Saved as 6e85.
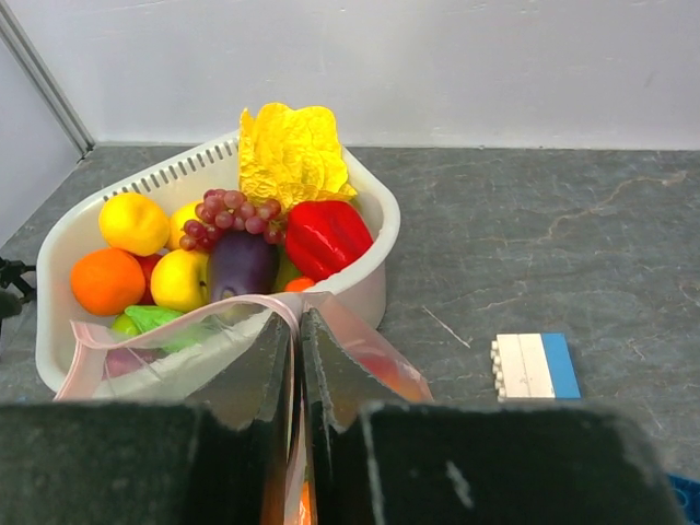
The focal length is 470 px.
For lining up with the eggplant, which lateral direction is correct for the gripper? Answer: left
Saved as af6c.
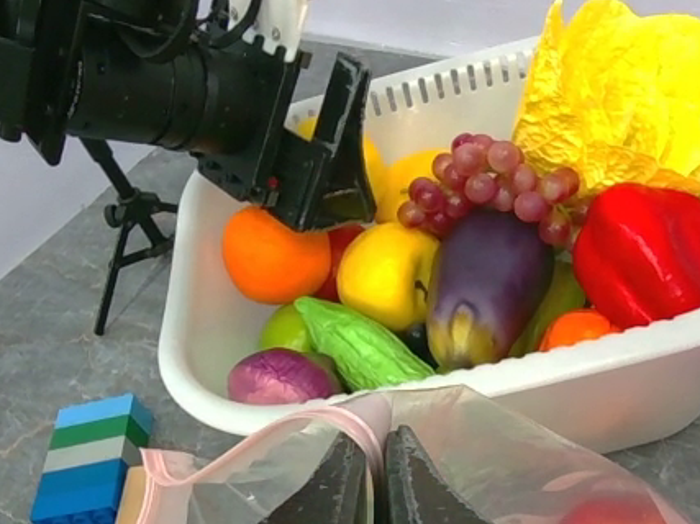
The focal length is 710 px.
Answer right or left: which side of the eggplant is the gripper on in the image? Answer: left
